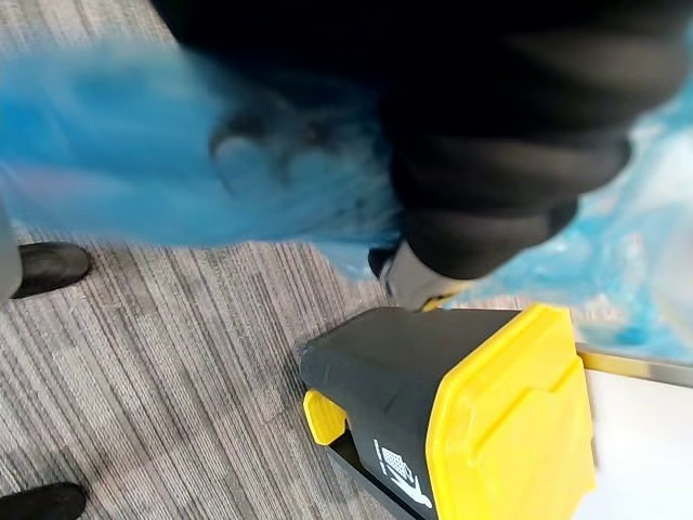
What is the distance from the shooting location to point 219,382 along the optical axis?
59.4 centimetres

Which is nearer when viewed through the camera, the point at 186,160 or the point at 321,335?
the point at 186,160

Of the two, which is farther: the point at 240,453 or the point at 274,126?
the point at 240,453

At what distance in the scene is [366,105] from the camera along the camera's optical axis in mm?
71

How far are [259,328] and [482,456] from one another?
1.466ft

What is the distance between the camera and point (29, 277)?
39.7 centimetres

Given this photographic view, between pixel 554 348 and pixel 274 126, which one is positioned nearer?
pixel 274 126

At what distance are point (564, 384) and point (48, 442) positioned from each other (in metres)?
0.732

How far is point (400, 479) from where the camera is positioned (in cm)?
45.1

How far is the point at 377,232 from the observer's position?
10.0cm

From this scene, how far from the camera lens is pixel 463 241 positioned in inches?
2.69

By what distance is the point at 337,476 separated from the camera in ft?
2.413

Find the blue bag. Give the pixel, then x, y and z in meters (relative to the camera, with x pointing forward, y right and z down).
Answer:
(161, 161), at (0.081, -0.048, -0.026)

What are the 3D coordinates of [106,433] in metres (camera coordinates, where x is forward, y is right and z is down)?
(0.506, -0.389, 0.257)

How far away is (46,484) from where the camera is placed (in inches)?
18.27

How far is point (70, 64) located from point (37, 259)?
20.19 inches

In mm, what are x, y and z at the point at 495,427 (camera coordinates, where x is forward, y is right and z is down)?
(339, 144, 165)

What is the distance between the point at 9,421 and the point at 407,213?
0.656m
